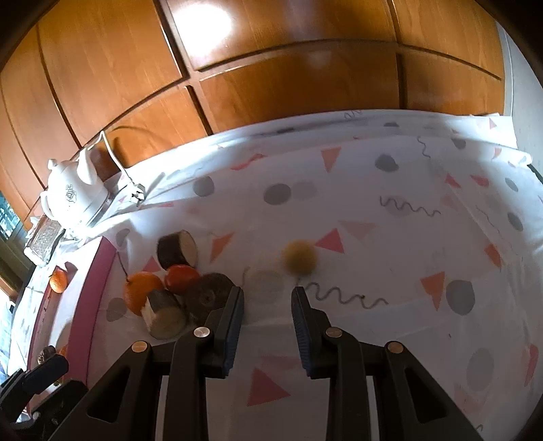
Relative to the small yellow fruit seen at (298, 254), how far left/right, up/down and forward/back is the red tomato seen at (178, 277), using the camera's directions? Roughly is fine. 10 centimeters left / 2 centimeters down / 1 centimeter back
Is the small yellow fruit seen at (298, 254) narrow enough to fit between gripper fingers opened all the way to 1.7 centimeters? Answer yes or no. No
